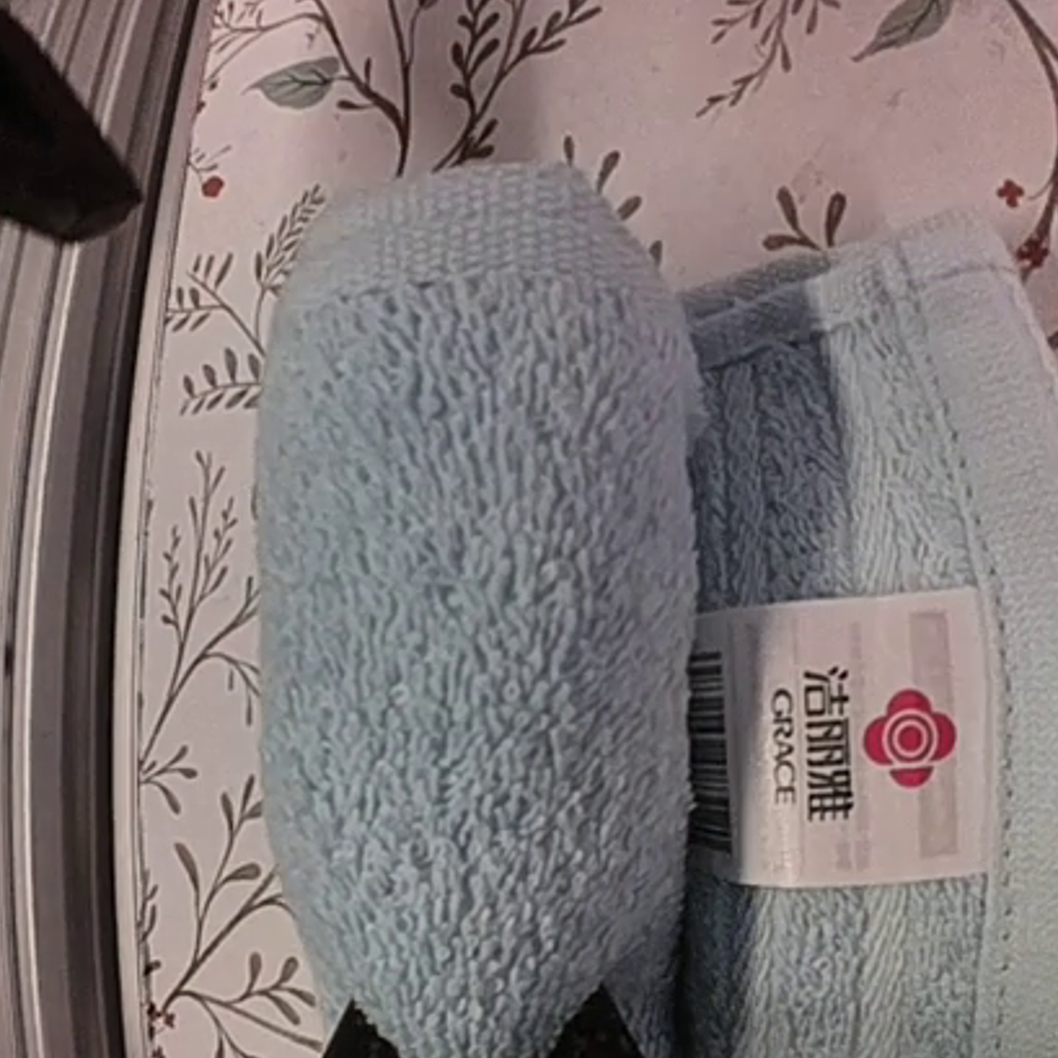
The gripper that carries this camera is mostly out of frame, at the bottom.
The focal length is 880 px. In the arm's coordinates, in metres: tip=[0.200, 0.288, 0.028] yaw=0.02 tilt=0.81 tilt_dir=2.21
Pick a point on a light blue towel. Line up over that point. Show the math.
Light blue towel: at (469, 624)
Where the gripper would land: (581, 963)
Gap right in the image ≈ 0.015 m, ignoring height (the point only appears left of the landing spot because of the viewpoint)
Gap up in the image ≈ 0.043 m
Image right, in the arm's axes = (cos(yaw), sin(yaw)) = (cos(0.02), sin(0.02)) = (1.000, 0.020)
Image up, in the arm's axes = (-sin(yaw), cos(yaw)) = (-0.020, 1.000)
Move = gap right × image right + gap up × image up = 0.015 × (1.000, 0.020) + 0.043 × (-0.020, 1.000) = (0.014, 0.043) m
Target = tip + move = (0.200, 0.288) + (0.014, 0.043) = (0.214, 0.331) m
Distance to move = √(0.014² + 0.043²) = 0.045 m
Lined up to begin with (within 0.02 m)? 0.045 ≥ 0.02, so no
